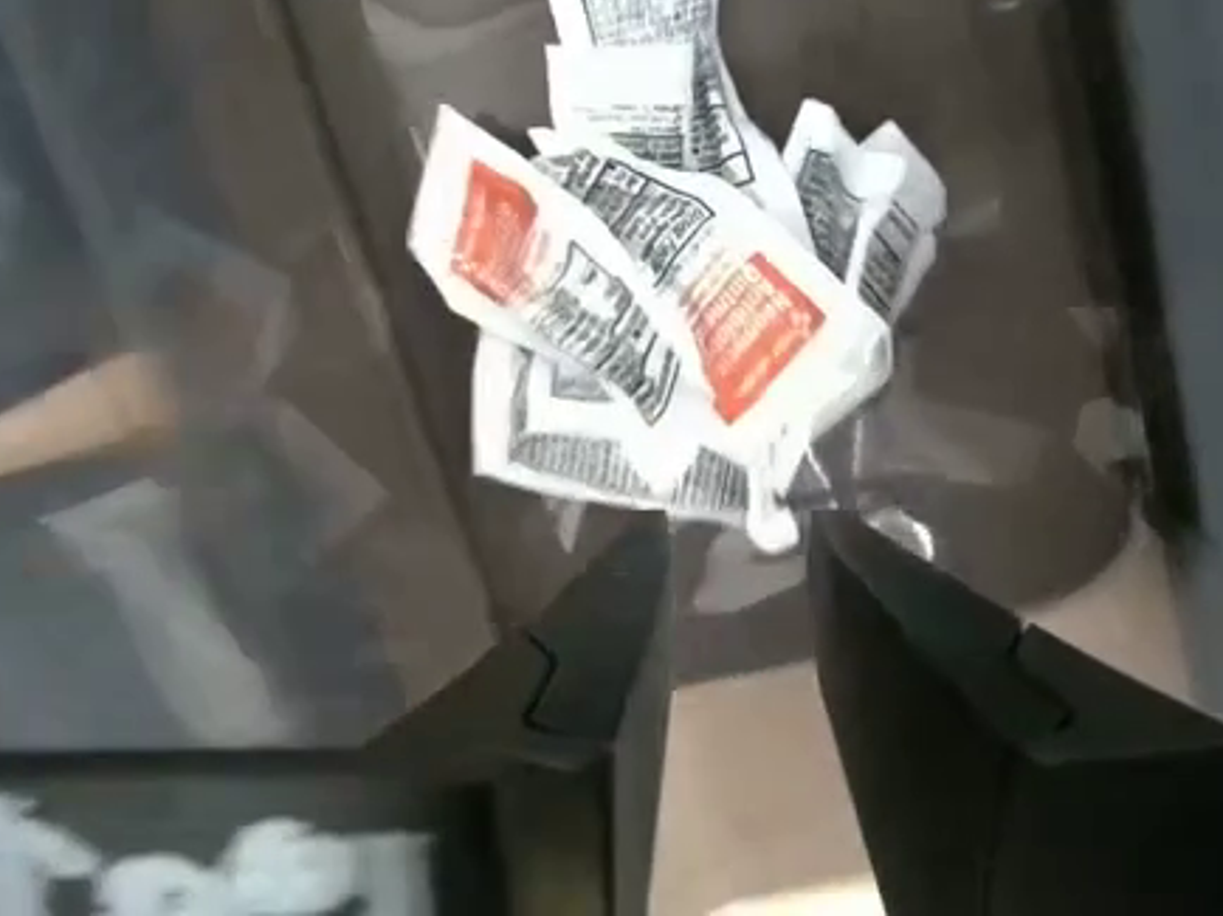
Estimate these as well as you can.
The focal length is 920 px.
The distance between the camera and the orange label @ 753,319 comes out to 5 in.
